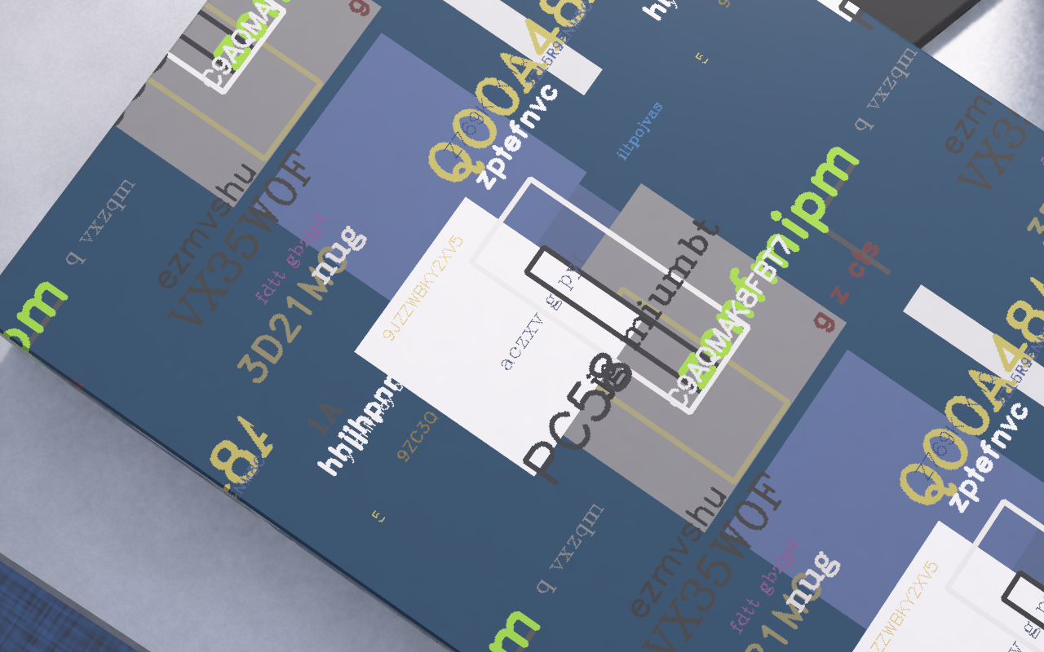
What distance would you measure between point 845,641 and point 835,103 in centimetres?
14.3

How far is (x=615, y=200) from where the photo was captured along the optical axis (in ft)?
1.911

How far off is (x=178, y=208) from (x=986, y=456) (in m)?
0.222

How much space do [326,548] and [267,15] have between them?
14.4cm

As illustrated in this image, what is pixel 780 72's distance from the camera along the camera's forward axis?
23.23 inches

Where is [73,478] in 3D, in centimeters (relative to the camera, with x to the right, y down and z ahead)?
(-12.6, 4.3, 61.9)

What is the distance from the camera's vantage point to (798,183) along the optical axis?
58.5 cm

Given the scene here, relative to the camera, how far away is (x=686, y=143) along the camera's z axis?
58.6 centimetres

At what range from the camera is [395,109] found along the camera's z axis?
0.585 m

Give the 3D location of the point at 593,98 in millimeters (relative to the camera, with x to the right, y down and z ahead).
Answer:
(19, -61, 587)

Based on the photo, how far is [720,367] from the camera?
1.890 feet

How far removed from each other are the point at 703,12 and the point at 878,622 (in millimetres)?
169

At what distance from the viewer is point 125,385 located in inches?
22.45

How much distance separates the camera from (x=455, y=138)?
0.584 m

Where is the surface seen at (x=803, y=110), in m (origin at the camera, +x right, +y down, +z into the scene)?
(0.075, -0.058, 0.588)

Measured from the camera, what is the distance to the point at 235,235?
1.896 feet

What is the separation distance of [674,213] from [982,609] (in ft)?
0.428

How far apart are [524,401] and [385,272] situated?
0.050 m
